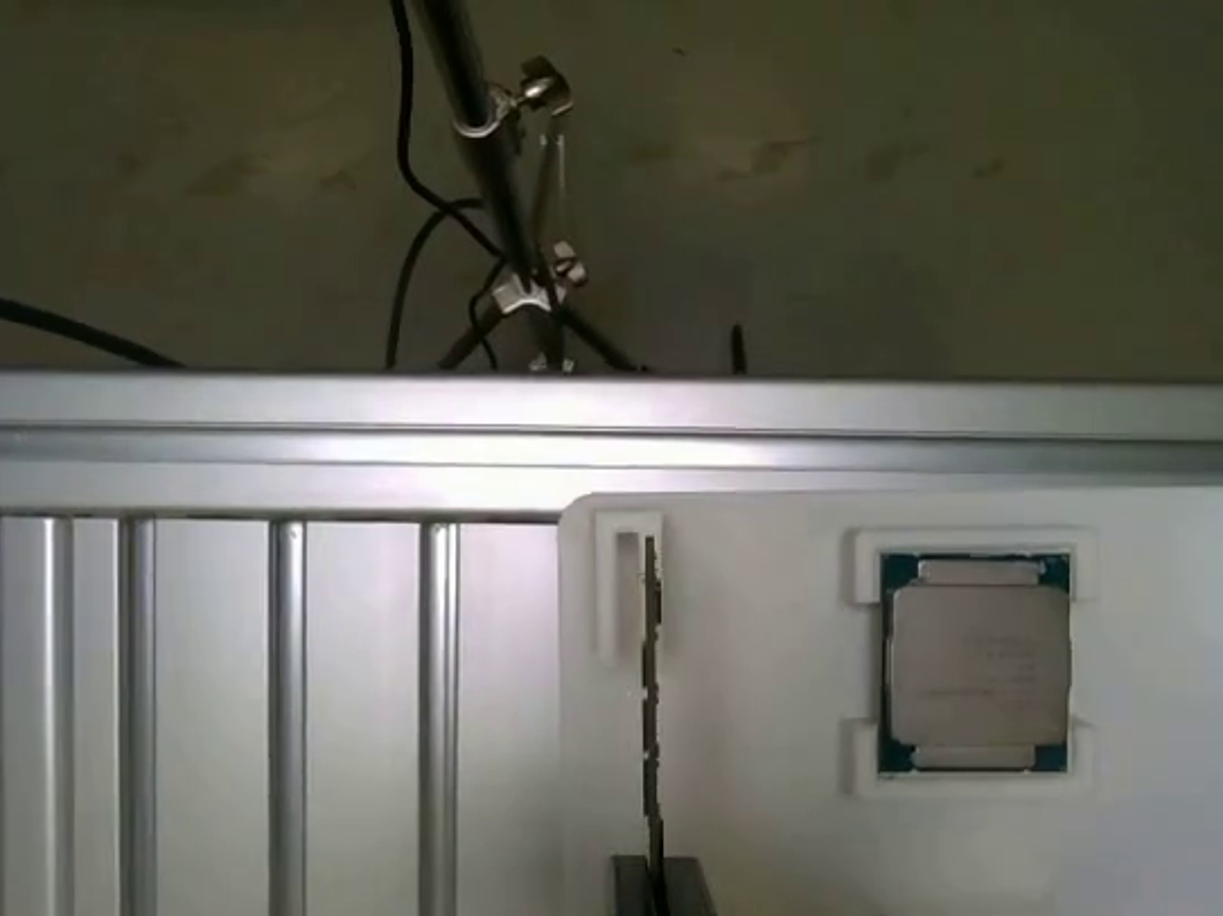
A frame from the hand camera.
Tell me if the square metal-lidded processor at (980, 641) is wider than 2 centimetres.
yes

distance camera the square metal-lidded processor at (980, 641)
Maybe 8.1 inches.

